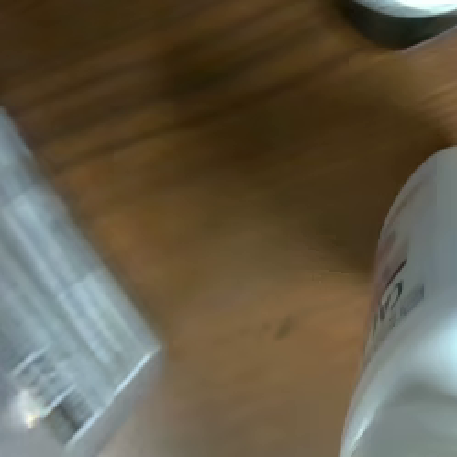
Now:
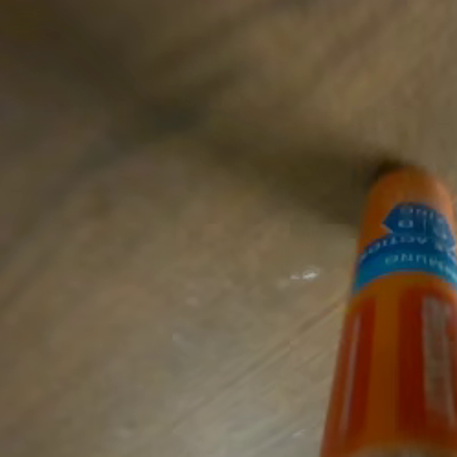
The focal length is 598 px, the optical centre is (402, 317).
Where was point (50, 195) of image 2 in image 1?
out of view
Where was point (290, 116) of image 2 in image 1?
out of view
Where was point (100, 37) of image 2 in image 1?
out of view
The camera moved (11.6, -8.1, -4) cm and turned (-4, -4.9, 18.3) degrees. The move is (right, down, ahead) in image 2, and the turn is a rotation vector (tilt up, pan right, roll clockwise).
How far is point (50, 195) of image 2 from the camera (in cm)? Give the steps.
In image 1: out of view, so can't triangulate
Depth by eye ≈ 19.0 cm
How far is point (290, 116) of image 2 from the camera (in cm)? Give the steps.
In image 1: out of view, so can't triangulate
Depth by eye ≈ 17.7 cm
